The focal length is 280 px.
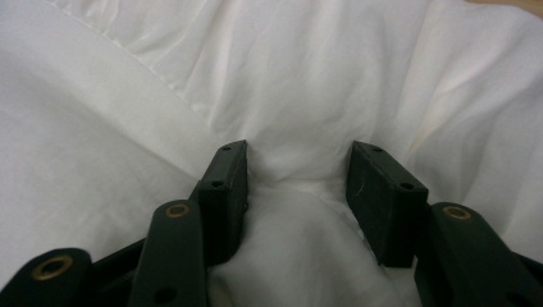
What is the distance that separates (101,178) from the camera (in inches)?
4.85

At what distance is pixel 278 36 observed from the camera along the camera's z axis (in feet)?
0.398

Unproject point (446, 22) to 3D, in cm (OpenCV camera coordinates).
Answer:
(7.5, -5.6, 11.8)

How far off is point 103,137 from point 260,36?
0.091 metres

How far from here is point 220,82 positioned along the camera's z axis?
0.129 meters

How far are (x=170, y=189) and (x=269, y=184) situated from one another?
4.3 cm

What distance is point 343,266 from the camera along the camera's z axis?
0.285 feet

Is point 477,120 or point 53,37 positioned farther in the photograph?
point 53,37

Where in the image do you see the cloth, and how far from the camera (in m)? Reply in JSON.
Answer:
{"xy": [301, 82], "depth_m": 0.117}

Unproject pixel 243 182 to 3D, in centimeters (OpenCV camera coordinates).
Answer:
(-1.0, 1.1, 10.3)

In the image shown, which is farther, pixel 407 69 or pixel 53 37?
pixel 53 37

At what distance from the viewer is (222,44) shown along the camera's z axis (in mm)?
132

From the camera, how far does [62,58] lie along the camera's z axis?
0.531 ft

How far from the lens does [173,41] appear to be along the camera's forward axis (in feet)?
0.462

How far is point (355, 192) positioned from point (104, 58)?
0.152 meters

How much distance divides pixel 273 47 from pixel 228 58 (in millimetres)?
22

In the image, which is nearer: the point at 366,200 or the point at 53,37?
the point at 366,200

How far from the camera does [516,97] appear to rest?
0.346 ft
